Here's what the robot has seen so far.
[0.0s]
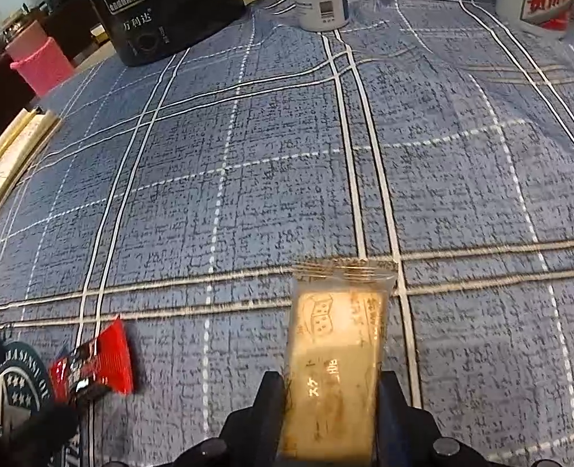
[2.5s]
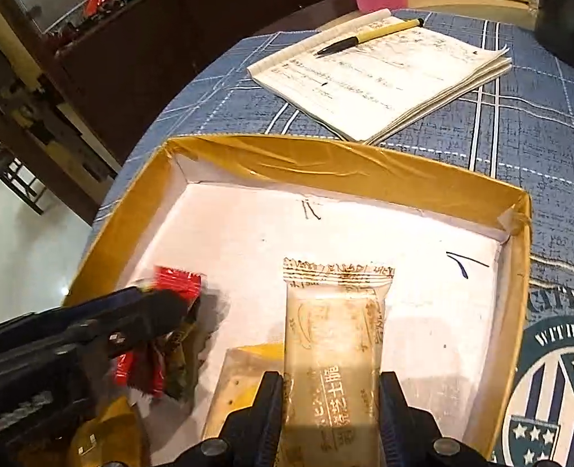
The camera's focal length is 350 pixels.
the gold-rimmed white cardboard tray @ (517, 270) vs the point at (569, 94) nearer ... The gold-rimmed white cardboard tray @ (517, 270).
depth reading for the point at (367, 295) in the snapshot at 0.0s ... 5.0 inches.
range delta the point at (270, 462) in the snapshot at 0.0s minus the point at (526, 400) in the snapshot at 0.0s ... -0.9 inches.
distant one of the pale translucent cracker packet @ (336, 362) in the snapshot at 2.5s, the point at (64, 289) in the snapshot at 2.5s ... The point at (64, 289) in the snapshot at 2.5s.
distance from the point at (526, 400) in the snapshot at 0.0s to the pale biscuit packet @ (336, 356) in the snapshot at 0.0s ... 3.1 inches.
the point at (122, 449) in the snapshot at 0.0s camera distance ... 4.9 inches.
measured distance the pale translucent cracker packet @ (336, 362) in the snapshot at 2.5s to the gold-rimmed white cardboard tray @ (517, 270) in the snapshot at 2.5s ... 3.4 inches.
